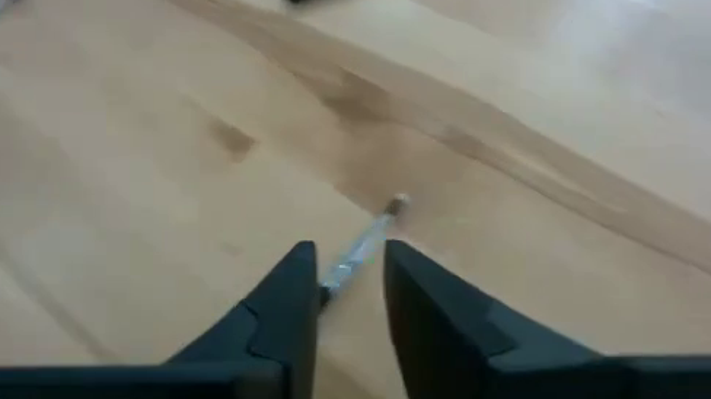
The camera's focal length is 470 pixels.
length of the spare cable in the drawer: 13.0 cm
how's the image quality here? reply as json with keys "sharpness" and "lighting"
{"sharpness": "blurry", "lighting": "fairly bright"}
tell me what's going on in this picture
a dark two-fingered gripper is reaching over a light wooden surface with brownish patches in the grain. a thin, shiny, pen-like thing with dark sections near its ends lies between the fingertips. a bit of something dark is also just visible at the top edge.
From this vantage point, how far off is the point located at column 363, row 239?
156mm
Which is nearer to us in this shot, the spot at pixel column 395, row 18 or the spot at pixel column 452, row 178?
The spot at pixel column 452, row 178
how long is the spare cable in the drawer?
13.0 cm
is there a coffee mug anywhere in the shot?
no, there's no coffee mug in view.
